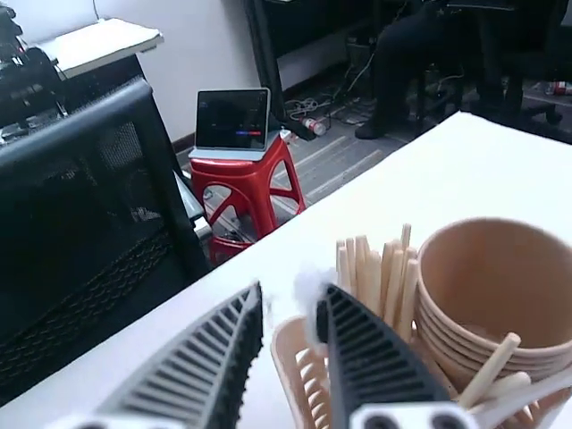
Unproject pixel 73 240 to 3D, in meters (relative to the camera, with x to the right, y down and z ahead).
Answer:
(-0.276, 0.033, 0.526)

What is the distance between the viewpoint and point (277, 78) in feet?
6.863

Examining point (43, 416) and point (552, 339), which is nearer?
point (552, 339)

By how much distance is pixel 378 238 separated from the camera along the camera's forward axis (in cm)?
46.5

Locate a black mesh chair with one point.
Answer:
(81, 206)

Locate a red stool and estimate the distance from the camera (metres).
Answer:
(246, 183), 1.228 metres

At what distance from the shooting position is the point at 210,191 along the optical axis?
5.888 ft

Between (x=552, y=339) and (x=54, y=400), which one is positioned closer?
(x=552, y=339)

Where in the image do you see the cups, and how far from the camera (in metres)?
(496, 269), 0.219 metres

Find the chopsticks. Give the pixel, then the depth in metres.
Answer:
(375, 269), 0.195 metres

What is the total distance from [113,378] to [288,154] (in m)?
1.083

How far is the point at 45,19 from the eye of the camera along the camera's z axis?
1617 millimetres

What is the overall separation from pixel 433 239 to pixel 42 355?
602 millimetres

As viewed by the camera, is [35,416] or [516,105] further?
[516,105]

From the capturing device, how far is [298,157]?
78.75 inches

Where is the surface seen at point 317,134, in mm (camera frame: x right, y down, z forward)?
(164, -426, 2121)

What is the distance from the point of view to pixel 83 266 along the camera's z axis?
0.575 meters

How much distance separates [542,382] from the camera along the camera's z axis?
0.549 ft

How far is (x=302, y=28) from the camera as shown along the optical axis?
2078 millimetres

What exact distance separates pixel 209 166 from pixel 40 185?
0.848 meters

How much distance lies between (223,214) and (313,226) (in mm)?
1229
